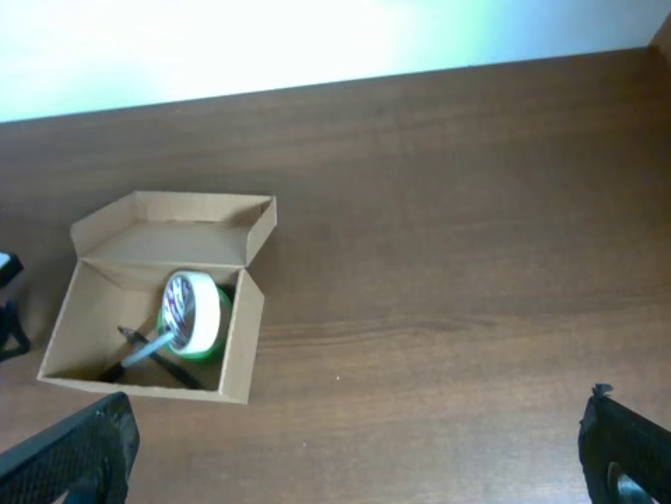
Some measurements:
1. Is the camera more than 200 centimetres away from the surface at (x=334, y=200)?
nope
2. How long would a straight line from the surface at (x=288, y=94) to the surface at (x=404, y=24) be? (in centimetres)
20.9
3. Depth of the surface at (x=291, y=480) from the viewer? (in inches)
19.8
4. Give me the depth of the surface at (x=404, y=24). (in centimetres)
64.5
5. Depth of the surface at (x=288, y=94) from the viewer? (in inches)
28.8
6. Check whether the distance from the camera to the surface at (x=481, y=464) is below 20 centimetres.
nope
